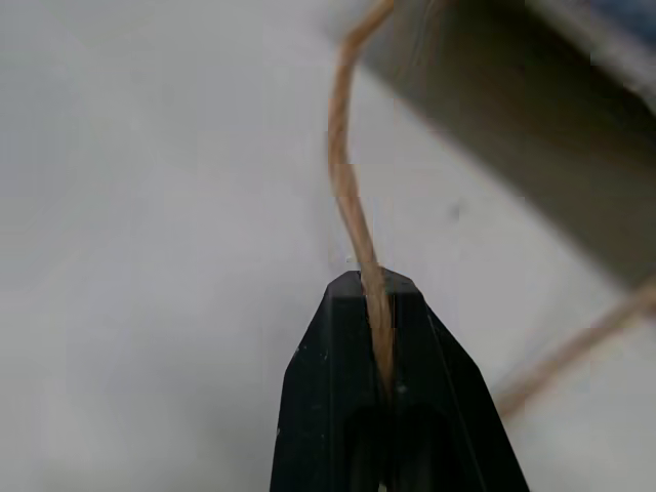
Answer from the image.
The point at (388, 397) appears at a camera distance of 6.3 cm.
The distance from the camera to the point at (462, 174) is 12.0 cm.
Relative to the camera, the point at (285, 420) sits at a depth of 6.0 cm.
Of the point at (314, 330) and the point at (487, 181), the more distant from the viewpoint is the point at (487, 181).
